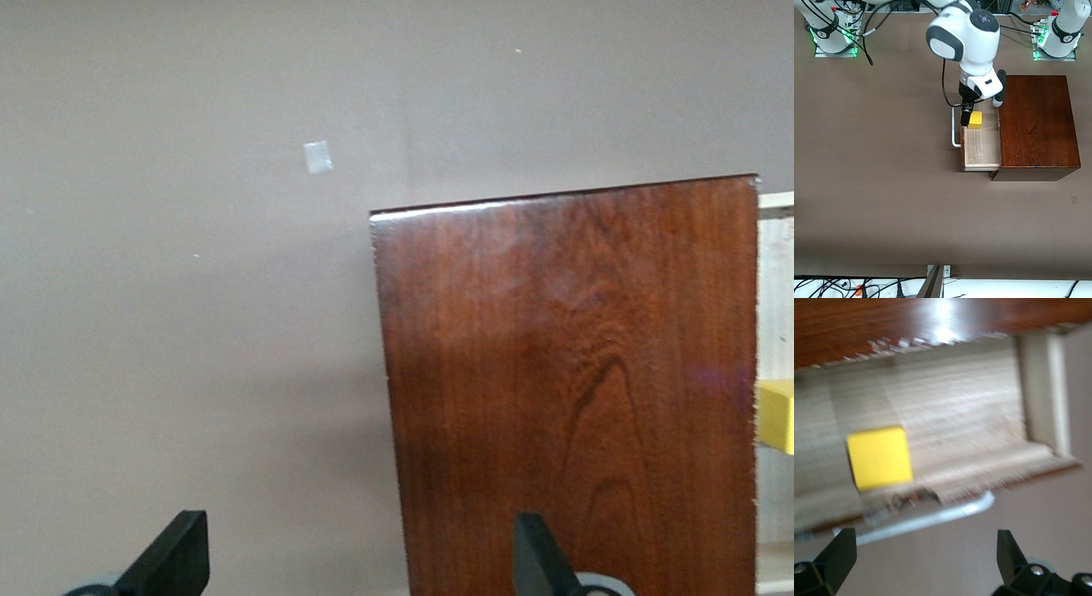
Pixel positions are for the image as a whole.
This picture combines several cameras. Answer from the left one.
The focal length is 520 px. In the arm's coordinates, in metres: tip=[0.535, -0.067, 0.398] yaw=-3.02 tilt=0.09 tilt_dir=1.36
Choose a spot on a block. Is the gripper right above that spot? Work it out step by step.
Block: pixel (789, 416)
Spot straight below the gripper: (388, 369)
Error right in the image ≈ 0.325 m
Error up in the image ≈ -0.062 m
Image right, in the arm's axes = (cos(yaw), sin(yaw)) = (cos(-3.02), sin(-3.02)) = (-0.993, -0.121)
Image up, in the arm's axes = (-sin(yaw), cos(yaw)) = (0.121, -0.993)
Move = error right × image right + error up × image up = 0.325 × (-0.993, -0.121) + (-0.062) × (0.121, -0.993) = (-0.330, 0.022) m
Goal = tip + move = (0.535, -0.067) + (-0.330, 0.022) = (0.205, -0.045) m
Length of the move = √((-0.330)² + 0.022²) = 0.331 m
Lined up (within 0.02 m)? 0.331 ≥ 0.02, so no
